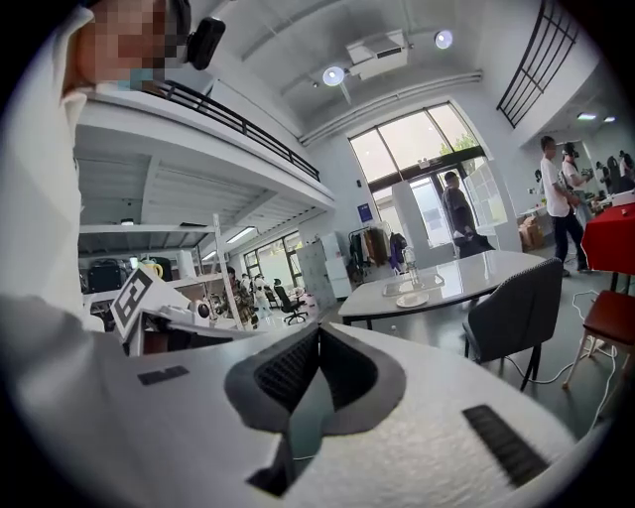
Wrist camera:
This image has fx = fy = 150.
Looking through the camera, the spot at pixel column 405, row 134 is about 3.41 m away.
Of the spot at pixel column 391, row 210 and the spot at pixel column 220, row 260, the camera is closer to the spot at pixel column 220, row 260.
The distance between the camera and the spot at pixel column 291, row 180 comes out to 2.55 m.
Between the spot at pixel column 183, row 273 and the spot at pixel column 330, row 297, the object deeper in the scene is the spot at pixel column 330, row 297.
As far as I can tell, the spot at pixel column 208, row 138 is 1.24 m from the camera.
The distance from the spot at pixel column 291, row 180 to the spot at pixel column 330, row 297 is 2.95 m.
The actual distance between the spot at pixel column 208, row 138 and the spot at pixel column 405, row 134 is close to 4.83 m.
